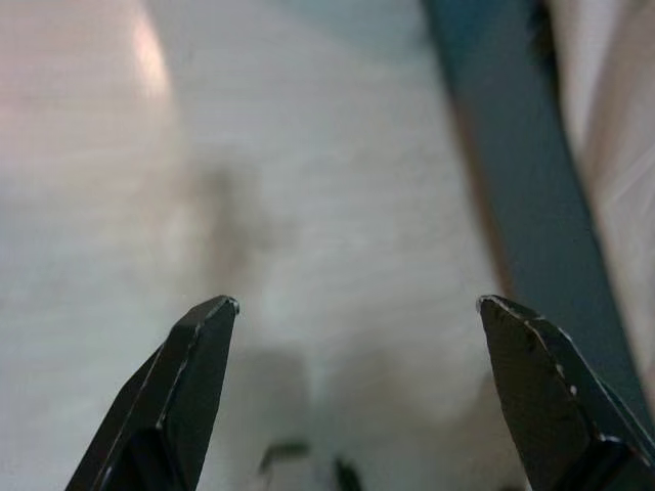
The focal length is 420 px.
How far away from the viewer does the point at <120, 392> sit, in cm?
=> 7.3cm
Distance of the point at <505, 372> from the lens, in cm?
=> 9.7cm
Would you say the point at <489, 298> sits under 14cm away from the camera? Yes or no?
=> yes
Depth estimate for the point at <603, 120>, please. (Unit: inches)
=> 15.6in
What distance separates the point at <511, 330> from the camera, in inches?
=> 3.7in
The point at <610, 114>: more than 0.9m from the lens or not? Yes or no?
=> no
